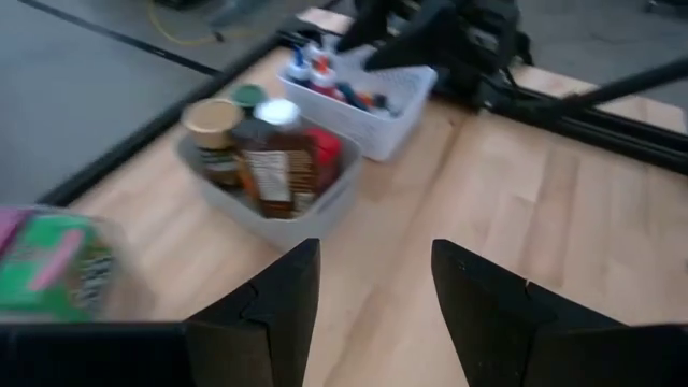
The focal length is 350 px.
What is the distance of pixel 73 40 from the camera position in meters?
2.299

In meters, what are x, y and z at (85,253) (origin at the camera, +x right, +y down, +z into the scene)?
(-0.212, 0.046, 0.280)

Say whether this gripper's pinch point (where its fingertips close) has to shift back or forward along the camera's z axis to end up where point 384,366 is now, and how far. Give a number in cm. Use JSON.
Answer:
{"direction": "forward", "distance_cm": 22.3}

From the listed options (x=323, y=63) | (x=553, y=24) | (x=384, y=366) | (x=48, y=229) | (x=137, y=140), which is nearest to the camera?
(x=48, y=229)

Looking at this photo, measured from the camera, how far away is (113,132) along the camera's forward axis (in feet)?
5.793

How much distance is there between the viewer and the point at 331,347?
34.2 cm

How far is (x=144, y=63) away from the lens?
2162 millimetres

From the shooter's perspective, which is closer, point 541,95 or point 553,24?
point 541,95

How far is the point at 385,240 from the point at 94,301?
11.57 inches

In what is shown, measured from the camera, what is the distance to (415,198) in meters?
0.464

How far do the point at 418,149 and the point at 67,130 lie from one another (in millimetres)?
1994

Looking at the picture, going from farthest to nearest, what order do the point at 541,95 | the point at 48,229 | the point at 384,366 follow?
1. the point at 541,95
2. the point at 384,366
3. the point at 48,229

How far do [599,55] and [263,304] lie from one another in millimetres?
3182

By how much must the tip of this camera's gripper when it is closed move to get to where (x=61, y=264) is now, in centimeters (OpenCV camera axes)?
(-22.4, 3.2, 14.8)

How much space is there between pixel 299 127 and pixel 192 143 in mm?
126

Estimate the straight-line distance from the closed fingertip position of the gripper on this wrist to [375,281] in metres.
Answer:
0.289

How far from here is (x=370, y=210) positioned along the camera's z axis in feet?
1.476

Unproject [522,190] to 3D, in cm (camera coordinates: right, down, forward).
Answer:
(24.4, -0.8, 47.9)

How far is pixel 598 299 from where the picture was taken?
1.257 ft

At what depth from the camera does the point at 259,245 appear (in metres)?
0.411

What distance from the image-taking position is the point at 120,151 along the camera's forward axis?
1.573 ft

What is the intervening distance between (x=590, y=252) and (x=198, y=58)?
94.24 inches

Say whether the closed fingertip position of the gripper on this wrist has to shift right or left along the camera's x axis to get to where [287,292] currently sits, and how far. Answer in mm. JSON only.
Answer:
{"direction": "left", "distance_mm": 22}

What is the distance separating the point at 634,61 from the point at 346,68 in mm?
2850

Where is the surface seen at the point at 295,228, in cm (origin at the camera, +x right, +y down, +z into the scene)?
(-5.2, 3.2, 35.2)

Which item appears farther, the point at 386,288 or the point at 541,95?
the point at 541,95

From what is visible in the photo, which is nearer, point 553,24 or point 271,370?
point 271,370
